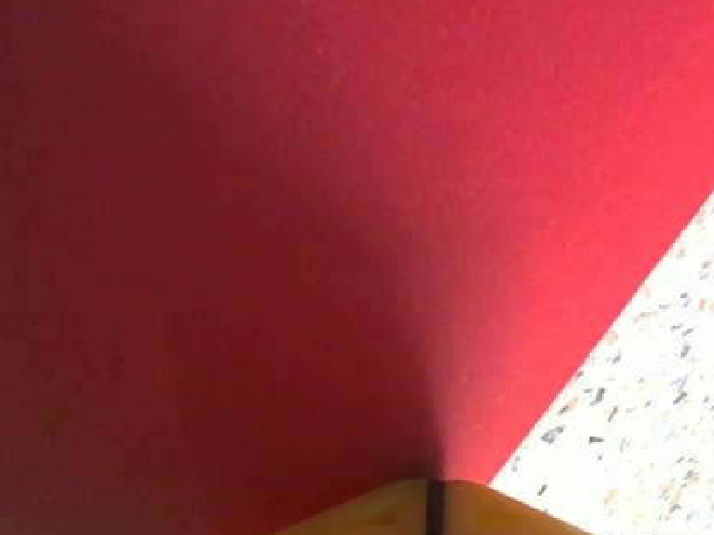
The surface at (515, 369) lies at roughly 9.2 centimetres from the camera.
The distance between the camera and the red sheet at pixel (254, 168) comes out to 6.4 centimetres.
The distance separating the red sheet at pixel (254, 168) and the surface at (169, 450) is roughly 3.3 centimetres.
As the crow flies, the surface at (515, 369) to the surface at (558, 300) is 1.1 centimetres.
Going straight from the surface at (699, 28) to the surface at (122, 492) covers 8.7 centimetres.
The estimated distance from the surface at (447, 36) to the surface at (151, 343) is 4.2 centimetres.
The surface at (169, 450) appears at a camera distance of 7.5 centimetres.
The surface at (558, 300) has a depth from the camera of 8.9 centimetres.
